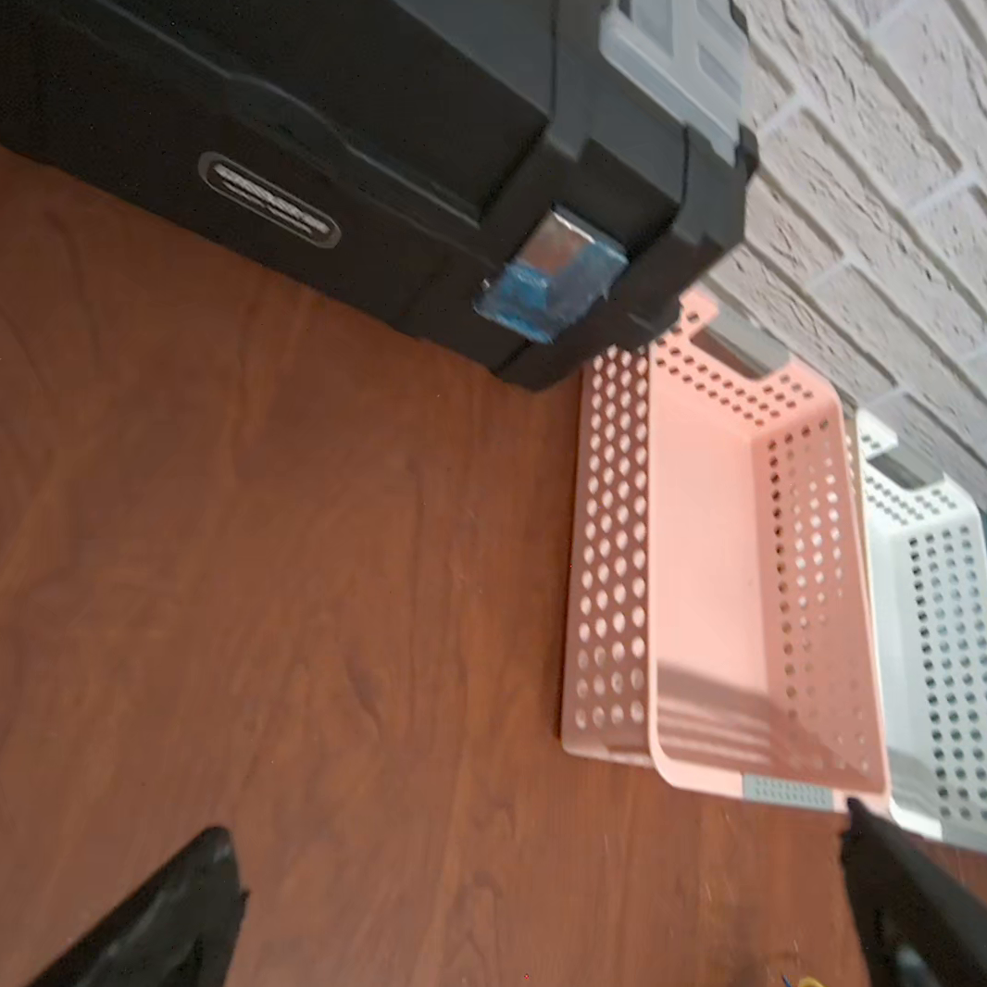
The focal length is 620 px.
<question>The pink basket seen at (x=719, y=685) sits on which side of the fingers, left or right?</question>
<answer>Right, no doubt.</answer>
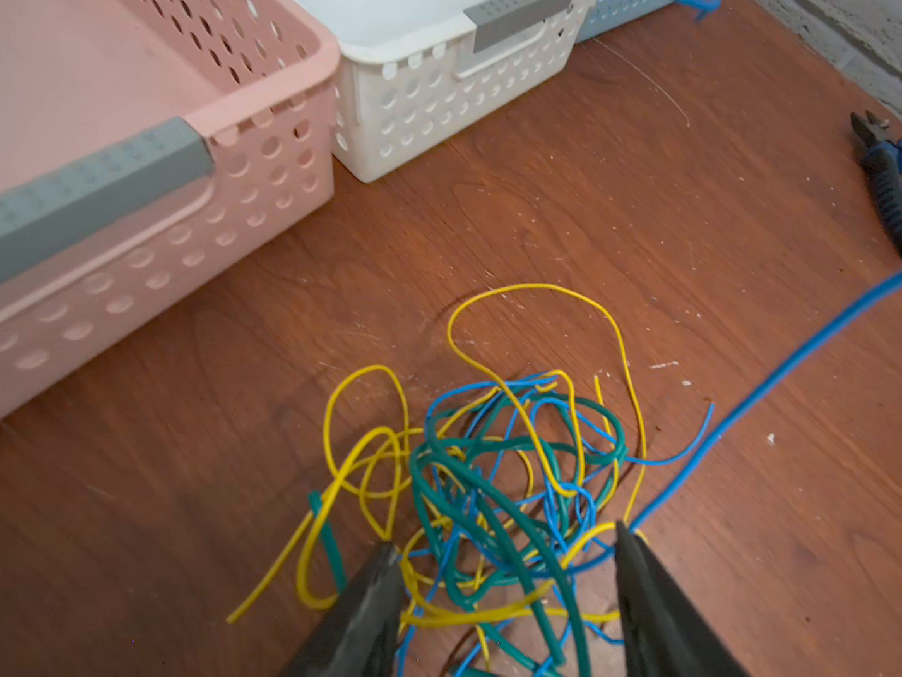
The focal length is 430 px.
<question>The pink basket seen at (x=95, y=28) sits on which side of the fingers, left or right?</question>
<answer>Left, no doubt.</answer>
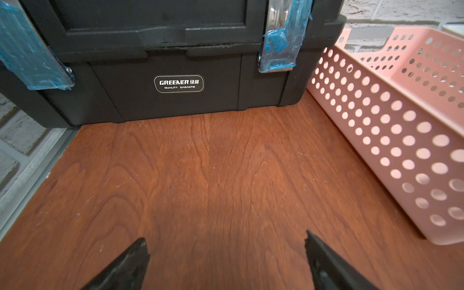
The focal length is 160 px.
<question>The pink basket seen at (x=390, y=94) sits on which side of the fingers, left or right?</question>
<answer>Right, no doubt.</answer>
